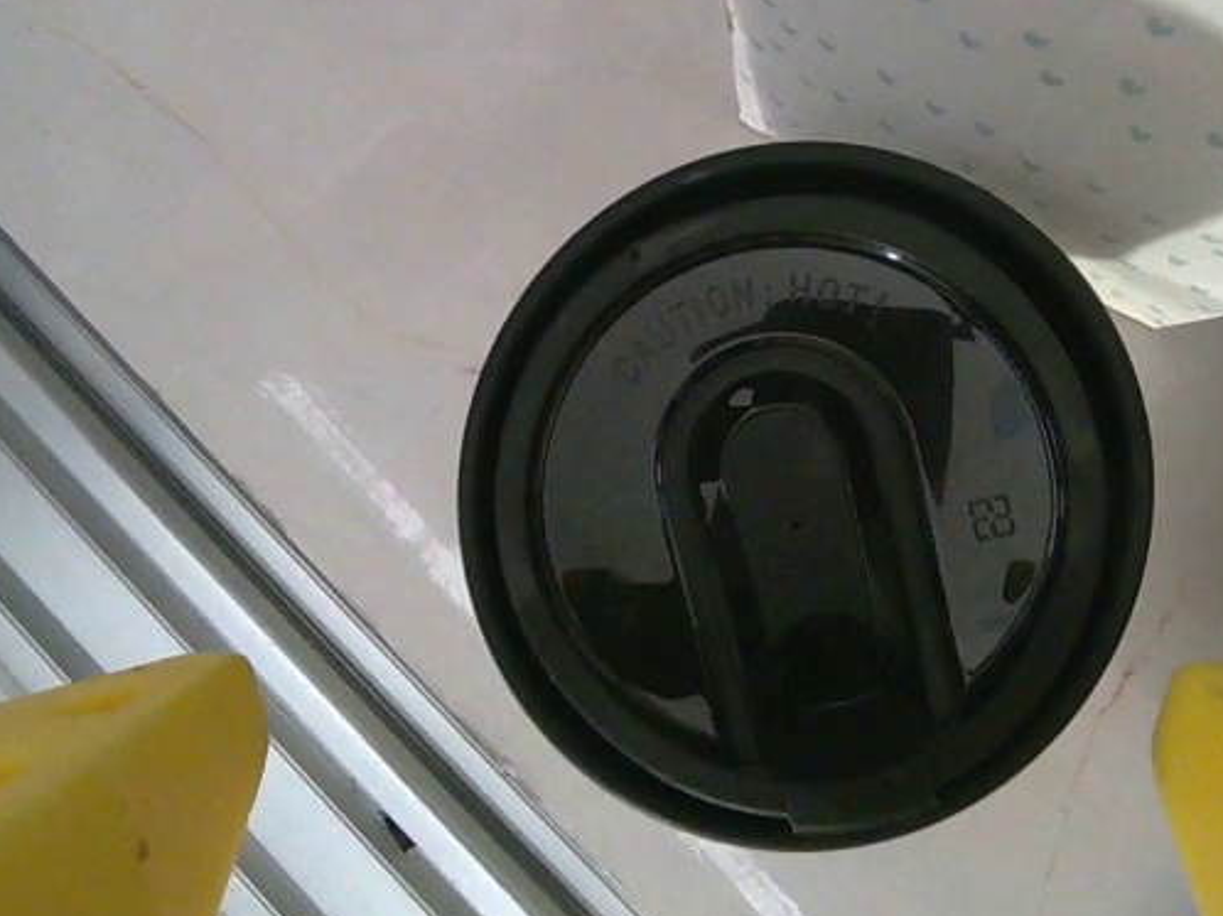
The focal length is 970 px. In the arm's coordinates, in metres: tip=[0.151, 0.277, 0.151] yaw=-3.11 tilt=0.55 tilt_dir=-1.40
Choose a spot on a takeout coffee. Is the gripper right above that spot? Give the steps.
Takeout coffee: at (804, 497)
Going straight down, the gripper lands at: (720, 664)
Offset right in the image ≈ 0.010 m
Offset up in the image ≈ 0.020 m
Image right, in the arm's axes = (cos(yaw), sin(yaw)) = (cos(-3.11), sin(-3.11)) = (-1.000, -0.032)
Image up, in the arm's axes = (-sin(yaw), cos(yaw)) = (0.032, -1.000)
Move = offset right * image right + offset up * image up = 0.010 * (-1.000, -0.032) + 0.020 * (0.032, -1.000) = (-0.009, -0.020) m
New position = tip + move = (0.151, 0.277) + (-0.009, -0.020) = (0.142, 0.257) m
Distance to move = sqrt((-0.009)^2 + (-0.020)^2) = 0.022 m
Lined up (within 0.02 m)? 0.022 >= 0.02, so no
